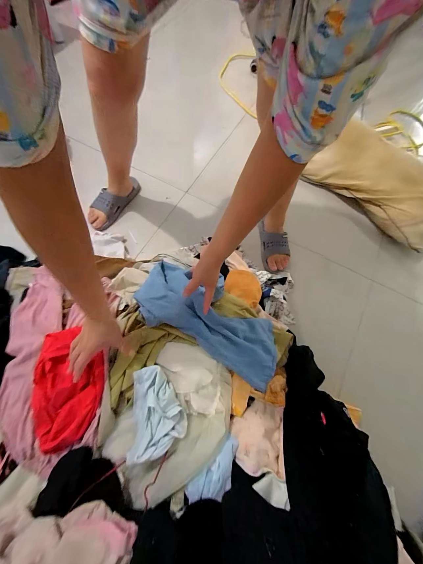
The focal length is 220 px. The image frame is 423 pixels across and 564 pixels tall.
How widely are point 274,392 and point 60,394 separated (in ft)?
1.647

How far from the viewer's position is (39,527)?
407 mm

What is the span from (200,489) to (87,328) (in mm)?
416

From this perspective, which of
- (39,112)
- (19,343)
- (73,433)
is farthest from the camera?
(19,343)

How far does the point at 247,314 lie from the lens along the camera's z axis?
61.3 cm

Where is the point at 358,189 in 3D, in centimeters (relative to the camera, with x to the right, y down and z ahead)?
(59.6, -37.8, 88.5)

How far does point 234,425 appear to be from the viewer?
0.526 meters

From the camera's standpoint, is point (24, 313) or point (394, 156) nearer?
point (24, 313)

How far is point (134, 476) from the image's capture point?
1.581 feet

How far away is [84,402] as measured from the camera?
471 mm

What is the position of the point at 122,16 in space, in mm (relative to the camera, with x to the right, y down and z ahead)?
(-148, -444, 364)

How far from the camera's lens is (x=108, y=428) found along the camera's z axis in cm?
48.2

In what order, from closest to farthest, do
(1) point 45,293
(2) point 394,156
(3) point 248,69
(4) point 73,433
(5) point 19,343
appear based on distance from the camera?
1. (4) point 73,433
2. (5) point 19,343
3. (1) point 45,293
4. (2) point 394,156
5. (3) point 248,69

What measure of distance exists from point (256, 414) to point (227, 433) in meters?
0.084

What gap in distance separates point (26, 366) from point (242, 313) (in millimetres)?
542

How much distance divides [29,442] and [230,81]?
1.873 metres

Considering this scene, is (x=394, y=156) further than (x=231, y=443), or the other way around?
(x=394, y=156)

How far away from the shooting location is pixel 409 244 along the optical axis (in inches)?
31.90

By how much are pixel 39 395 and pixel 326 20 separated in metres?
0.734

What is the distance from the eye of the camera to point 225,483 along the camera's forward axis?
1.533 feet

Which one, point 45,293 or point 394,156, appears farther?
point 394,156

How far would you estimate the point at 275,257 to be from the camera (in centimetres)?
80.5

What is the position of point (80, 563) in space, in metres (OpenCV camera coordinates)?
(-0.223, 0.480, 0.371)
